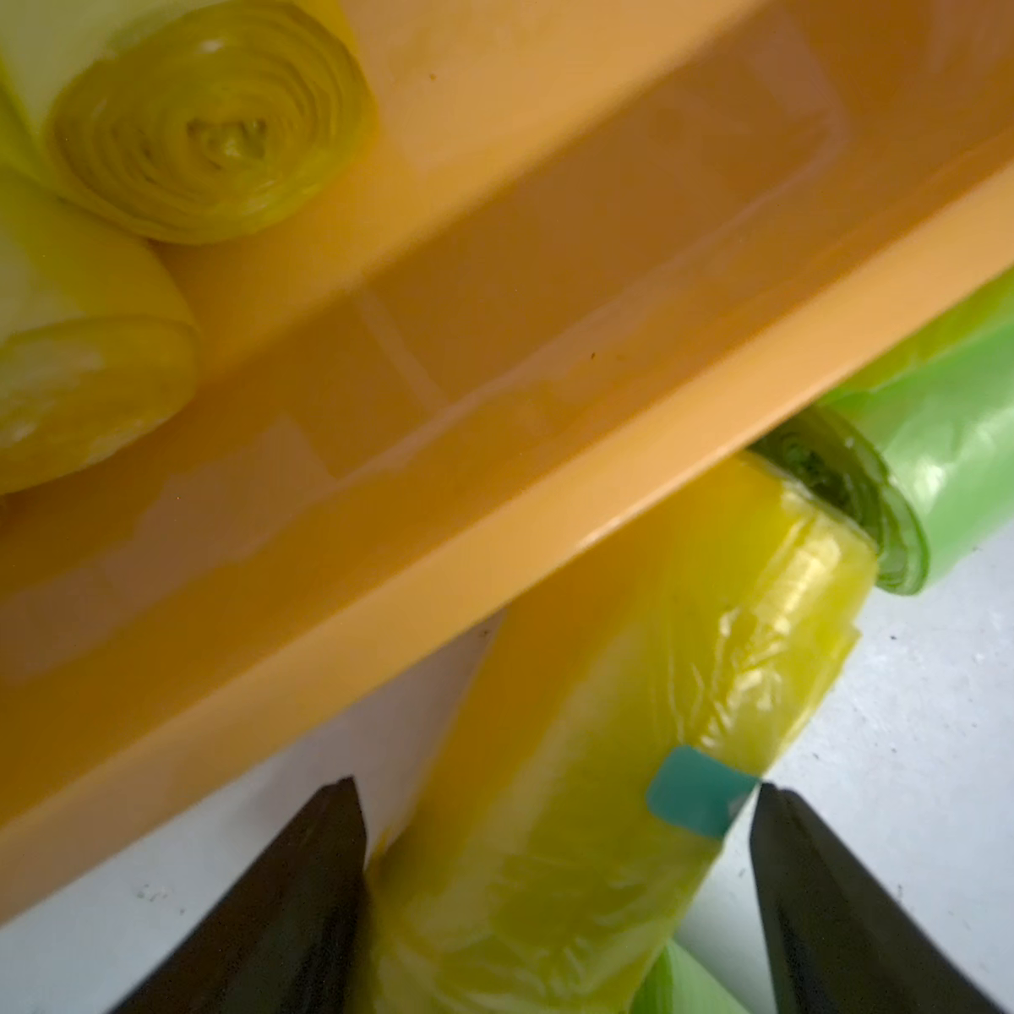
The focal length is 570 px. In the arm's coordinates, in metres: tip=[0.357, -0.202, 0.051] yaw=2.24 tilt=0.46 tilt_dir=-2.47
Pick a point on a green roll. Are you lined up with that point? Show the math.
Green roll: at (934, 445)
Spot straight below the gripper: (584, 821)
Error right in the picture ≈ 0.047 m
Error up in the picture ≈ 0.057 m
Picture right, in the arm's axes = (cos(yaw), sin(yaw)) = (cos(2.24), sin(2.24)) = (-0.620, 0.784)
Picture up, in the arm's axes = (-sin(yaw), cos(yaw)) = (-0.784, -0.620)
Move = error right × picture right + error up × picture up = 0.047 × (-0.620, 0.784) + 0.057 × (-0.784, -0.620) = (-0.074, 0.002) m
Goal = tip + move = (0.357, -0.202) + (-0.074, 0.002) = (0.283, -0.200) m
Distance to move = √((-0.074)² + 0.002²) = 0.074 m
Lined up (within 0.02 m)? 0.074 ≥ 0.02, so no
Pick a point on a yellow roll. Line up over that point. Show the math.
Yellow roll: at (686, 639)
Spot straight below the gripper: (584, 821)
Error right in the picture ≈ 0.015 m
Error up in the picture ≈ 0.032 m
Picture right, in the arm's axes = (cos(yaw), sin(yaw)) = (cos(2.24), sin(2.24)) = (-0.620, 0.784)
Picture up, in the arm's axes = (-sin(yaw), cos(yaw)) = (-0.784, -0.620)
Move = error right × picture right + error up × picture up = 0.015 × (-0.620, 0.784) + 0.032 × (-0.784, -0.620) = (-0.034, -0.008) m
Goal = tip + move = (0.357, -0.202) + (-0.034, -0.008) = (0.323, -0.210) m
Distance to move = √((-0.034)² + (-0.008)²) = 0.035 m
Lined up before the move (within 0.02 m)? 0.035 ≥ 0.02, so no
